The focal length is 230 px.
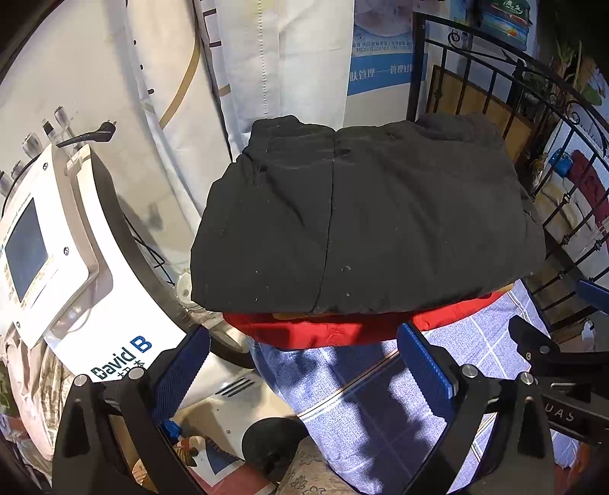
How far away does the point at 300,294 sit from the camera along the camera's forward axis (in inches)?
7.15

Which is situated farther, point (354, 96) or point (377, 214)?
point (354, 96)

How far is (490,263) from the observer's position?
0.176 metres

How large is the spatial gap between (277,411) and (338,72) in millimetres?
1246

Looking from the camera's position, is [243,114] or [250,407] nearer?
[243,114]

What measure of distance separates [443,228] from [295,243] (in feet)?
0.424

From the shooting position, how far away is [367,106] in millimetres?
839

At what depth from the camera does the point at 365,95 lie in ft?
2.591

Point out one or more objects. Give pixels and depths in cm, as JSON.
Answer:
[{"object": "folded black coat", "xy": [357, 221], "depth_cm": 18.5}, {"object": "red garment", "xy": [335, 331], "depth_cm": 32.7}]

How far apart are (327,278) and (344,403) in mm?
352

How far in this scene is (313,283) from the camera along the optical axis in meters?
0.179

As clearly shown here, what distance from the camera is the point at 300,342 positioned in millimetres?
340

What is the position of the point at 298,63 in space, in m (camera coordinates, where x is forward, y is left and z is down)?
(0.257, 0.008, -0.283)

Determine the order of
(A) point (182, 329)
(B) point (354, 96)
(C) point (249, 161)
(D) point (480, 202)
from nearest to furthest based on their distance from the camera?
(D) point (480, 202) < (C) point (249, 161) < (A) point (182, 329) < (B) point (354, 96)

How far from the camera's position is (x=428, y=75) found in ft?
2.459

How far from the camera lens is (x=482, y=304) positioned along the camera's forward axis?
13.92 inches

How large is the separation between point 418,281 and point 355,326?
0.165m

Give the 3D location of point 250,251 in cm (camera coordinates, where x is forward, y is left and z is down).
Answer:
(18.0, 4.2, -0.4)
